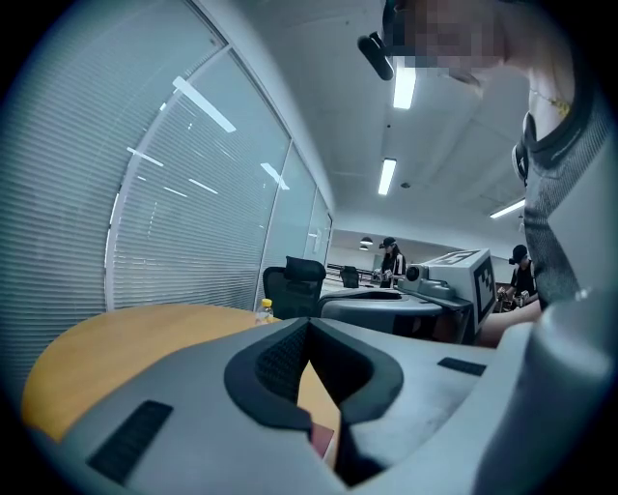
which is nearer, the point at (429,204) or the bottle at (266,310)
bottle at (266,310)
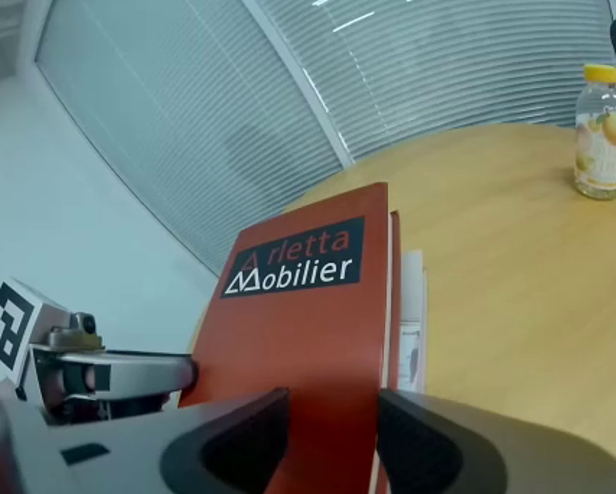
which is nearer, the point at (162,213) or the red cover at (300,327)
red cover at (300,327)
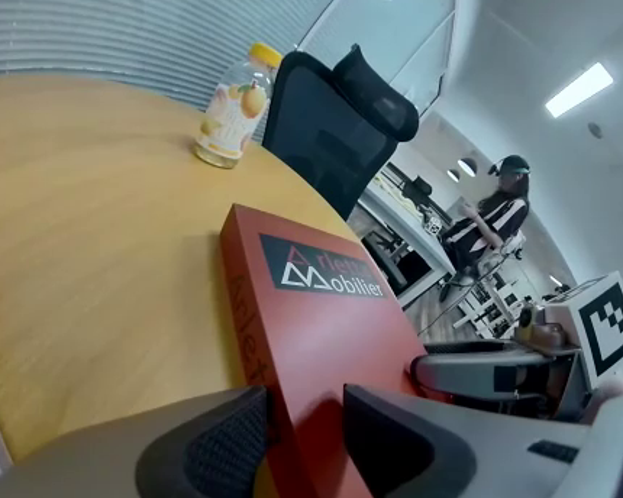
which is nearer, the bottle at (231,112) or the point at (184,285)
point at (184,285)
